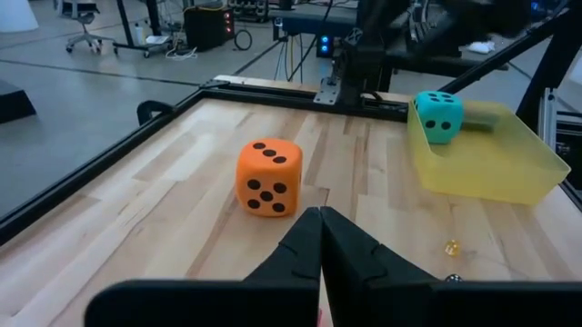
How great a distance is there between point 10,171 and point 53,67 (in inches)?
97.53

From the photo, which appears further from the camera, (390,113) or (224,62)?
(224,62)

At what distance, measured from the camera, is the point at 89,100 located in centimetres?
295.6

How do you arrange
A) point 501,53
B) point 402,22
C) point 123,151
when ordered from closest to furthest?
point 123,151
point 501,53
point 402,22

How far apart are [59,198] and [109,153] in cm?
10.7

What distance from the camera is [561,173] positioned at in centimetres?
39.3

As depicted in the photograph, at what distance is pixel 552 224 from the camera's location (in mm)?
402

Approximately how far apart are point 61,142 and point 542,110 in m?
2.881

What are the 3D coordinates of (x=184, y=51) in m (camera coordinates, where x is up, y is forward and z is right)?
(1.717, 4.366, -1.631)

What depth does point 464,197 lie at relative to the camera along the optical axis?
1.460 feet

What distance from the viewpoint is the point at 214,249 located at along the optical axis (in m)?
0.352

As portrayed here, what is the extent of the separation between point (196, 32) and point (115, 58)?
3.967 feet

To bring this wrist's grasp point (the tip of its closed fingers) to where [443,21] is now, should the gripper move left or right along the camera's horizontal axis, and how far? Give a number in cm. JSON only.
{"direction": "right", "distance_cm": 14.1}

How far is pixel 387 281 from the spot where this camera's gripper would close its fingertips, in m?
0.053

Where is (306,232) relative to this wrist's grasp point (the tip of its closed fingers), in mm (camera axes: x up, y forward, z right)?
(1, -28, -7)

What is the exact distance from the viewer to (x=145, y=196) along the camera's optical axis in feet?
1.402

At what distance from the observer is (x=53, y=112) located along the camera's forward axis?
269.9 centimetres

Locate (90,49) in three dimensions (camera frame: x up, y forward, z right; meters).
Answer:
(1.782, 4.435, -3.093)

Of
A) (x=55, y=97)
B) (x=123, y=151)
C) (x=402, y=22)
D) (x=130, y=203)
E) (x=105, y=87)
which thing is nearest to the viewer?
(x=130, y=203)

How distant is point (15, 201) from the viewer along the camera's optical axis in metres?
1.729

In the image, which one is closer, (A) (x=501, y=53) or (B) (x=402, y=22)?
(A) (x=501, y=53)

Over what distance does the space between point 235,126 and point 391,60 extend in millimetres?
617

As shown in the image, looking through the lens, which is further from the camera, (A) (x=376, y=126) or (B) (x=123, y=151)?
(A) (x=376, y=126)

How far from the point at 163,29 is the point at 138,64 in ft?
3.981

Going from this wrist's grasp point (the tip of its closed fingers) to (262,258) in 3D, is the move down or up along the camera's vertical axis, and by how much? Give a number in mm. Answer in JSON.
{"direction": "down", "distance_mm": 88}

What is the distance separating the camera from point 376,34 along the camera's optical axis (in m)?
0.567

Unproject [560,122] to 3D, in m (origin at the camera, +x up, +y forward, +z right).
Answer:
(0.096, 0.633, 0.580)
